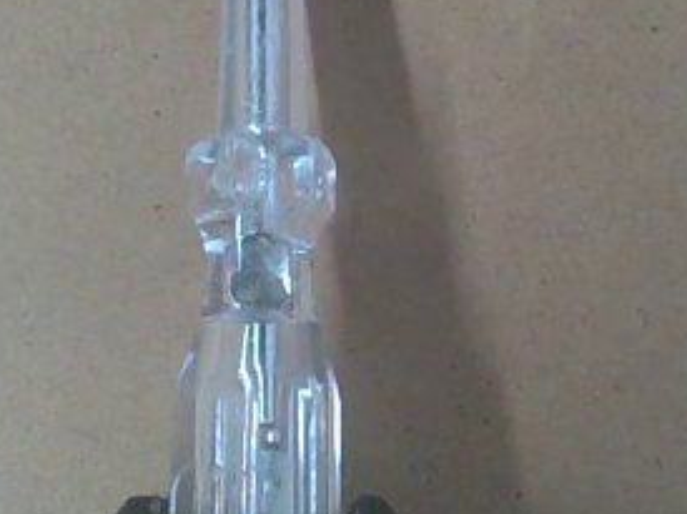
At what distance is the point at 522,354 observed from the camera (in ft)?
0.37

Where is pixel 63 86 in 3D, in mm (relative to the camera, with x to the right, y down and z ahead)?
(-35, -21, 121)

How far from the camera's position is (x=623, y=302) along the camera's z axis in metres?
0.11

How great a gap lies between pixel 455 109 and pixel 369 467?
4.2 centimetres

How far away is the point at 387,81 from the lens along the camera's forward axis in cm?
11.4

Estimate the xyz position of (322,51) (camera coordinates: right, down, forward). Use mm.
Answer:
(-3, -24, 115)

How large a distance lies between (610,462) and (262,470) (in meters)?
0.04

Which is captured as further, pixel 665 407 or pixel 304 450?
pixel 665 407

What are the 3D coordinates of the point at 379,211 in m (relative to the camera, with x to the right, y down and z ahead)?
(0.004, -0.005, 0.115)

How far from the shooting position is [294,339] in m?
0.09

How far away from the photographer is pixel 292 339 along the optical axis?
8.9 cm

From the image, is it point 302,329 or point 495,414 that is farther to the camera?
point 495,414

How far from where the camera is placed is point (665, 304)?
112 millimetres

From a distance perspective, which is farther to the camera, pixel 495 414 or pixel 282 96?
pixel 495 414

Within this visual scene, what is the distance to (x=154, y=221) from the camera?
12.1 centimetres

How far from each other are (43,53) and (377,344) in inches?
2.17

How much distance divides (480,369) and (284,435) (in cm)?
3.3

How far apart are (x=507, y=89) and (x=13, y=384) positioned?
7.0 centimetres

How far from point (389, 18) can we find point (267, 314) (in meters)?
0.04

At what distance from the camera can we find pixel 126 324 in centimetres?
12.1

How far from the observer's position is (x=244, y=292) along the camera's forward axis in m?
0.09
